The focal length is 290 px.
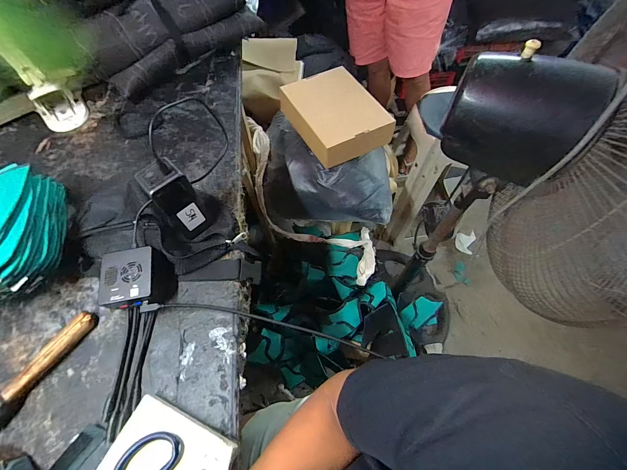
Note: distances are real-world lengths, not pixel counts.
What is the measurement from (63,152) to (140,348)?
18.55 inches

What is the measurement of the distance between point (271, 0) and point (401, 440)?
4.862ft

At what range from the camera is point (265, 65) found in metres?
1.03

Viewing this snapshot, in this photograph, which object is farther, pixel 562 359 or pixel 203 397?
pixel 562 359

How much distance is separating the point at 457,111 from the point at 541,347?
4.002 feet

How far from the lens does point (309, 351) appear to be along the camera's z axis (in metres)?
0.86

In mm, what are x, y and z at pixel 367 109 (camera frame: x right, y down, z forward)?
(141, -325, 757)

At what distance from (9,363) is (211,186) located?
387 mm

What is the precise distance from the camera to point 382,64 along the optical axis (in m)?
1.21

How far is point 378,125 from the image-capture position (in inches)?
28.26

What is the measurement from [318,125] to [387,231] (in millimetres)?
685

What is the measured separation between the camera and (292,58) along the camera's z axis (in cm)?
104.2

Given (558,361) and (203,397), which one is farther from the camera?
(558,361)

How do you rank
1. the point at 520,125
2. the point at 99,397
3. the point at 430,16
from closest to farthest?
the point at 520,125, the point at 99,397, the point at 430,16

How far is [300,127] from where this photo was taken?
0.78m

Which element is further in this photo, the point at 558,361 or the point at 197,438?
the point at 558,361

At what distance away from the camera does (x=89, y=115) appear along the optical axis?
65.0 cm

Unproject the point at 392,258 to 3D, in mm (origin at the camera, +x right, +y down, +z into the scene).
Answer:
(347, 101, 1274)

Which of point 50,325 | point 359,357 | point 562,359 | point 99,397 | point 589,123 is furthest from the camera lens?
point 562,359

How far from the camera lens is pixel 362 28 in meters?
1.09

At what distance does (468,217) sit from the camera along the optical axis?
1.21 metres

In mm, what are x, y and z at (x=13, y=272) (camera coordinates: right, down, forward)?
(-382, 48, 370)

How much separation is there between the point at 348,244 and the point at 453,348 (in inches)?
23.86
